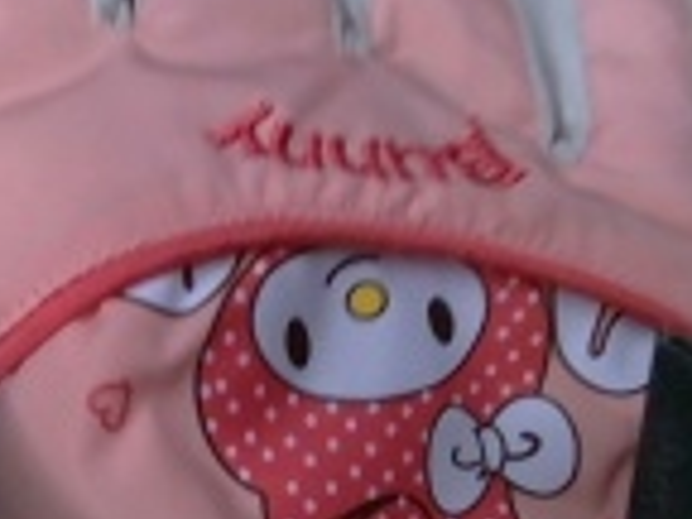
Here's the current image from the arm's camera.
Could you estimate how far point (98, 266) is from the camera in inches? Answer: 3.6 inches.
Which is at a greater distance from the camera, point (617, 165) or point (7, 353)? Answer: Point (617, 165).
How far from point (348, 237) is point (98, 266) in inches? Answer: 0.9 inches.
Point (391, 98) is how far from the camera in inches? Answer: 4.2 inches.
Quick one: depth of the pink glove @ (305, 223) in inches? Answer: 3.7 inches.
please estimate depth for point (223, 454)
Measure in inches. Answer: 3.5 inches.
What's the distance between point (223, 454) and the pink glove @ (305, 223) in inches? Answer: 0.9 inches.
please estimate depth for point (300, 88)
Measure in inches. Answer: 4.1 inches.
